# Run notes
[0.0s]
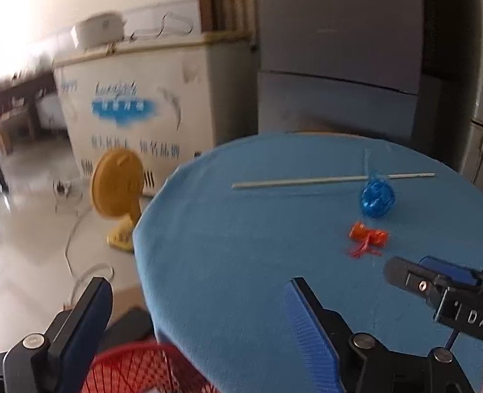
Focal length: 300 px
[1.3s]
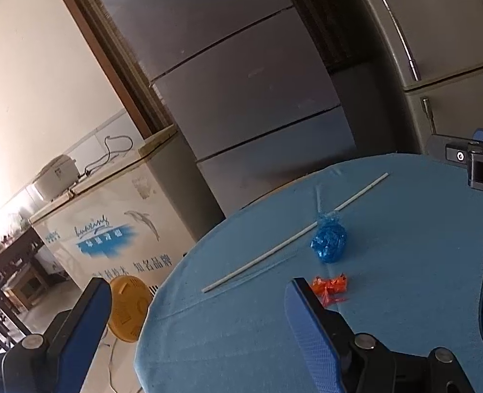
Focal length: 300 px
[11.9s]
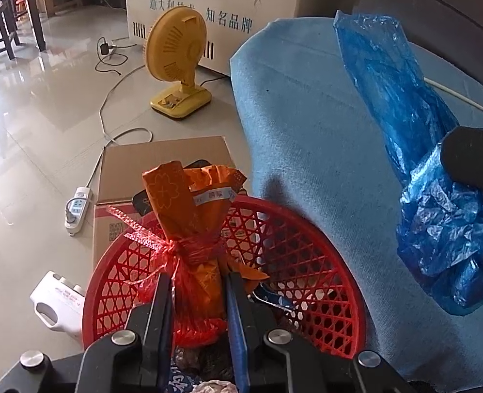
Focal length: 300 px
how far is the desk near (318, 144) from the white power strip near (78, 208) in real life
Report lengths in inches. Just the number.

32.4

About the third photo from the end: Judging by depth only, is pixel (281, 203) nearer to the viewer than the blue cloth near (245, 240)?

Nope.

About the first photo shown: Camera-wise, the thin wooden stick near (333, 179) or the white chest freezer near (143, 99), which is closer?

thin wooden stick

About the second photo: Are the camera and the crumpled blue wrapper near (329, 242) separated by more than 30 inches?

Nope.

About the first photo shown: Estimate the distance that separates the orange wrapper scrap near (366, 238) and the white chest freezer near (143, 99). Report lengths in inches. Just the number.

47.5

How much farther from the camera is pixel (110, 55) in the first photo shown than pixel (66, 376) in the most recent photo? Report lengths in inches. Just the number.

46.8

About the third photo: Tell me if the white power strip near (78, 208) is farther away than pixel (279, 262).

Yep.

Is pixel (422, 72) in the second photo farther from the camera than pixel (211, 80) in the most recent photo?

Nope.

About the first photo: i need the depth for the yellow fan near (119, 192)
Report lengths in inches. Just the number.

50.2

